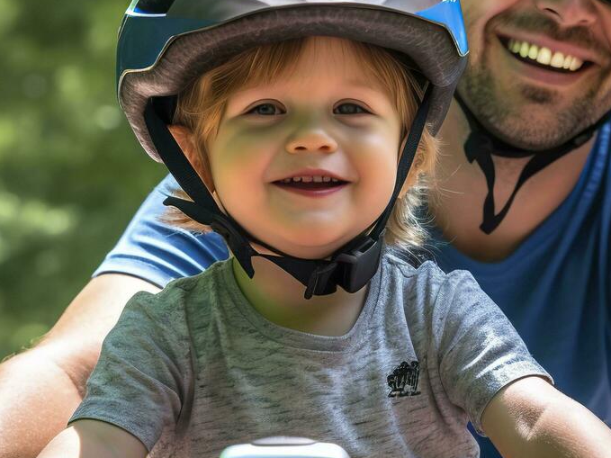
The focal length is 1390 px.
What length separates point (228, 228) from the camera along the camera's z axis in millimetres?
2518

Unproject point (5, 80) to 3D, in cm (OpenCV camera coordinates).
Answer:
(-349, -173, 1651)

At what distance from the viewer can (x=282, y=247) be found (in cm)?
250

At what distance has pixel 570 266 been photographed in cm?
339

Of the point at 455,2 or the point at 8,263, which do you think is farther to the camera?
the point at 8,263

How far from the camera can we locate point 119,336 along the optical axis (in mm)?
2482

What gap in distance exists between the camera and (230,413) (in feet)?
8.03

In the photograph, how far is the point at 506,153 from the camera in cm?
347

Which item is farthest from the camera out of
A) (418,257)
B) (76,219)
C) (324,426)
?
(76,219)

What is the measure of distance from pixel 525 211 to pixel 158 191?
3.02 ft

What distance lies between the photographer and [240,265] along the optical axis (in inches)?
105

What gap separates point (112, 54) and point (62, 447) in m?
11.6

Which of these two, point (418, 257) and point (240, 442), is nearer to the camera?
point (240, 442)

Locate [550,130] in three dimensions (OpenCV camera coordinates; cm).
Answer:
(61, -24, 344)

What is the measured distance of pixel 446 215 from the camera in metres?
3.52

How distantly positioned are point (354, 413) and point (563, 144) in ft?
4.16

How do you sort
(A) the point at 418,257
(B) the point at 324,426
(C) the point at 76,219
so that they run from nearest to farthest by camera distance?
(B) the point at 324,426, (A) the point at 418,257, (C) the point at 76,219

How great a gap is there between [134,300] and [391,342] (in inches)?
19.1

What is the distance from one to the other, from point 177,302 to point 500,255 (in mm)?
1141

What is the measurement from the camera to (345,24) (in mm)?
2422

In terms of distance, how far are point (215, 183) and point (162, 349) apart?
32 centimetres

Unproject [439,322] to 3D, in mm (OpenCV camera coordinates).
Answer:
(246, 171, 2540)

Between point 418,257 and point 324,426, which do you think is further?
point 418,257
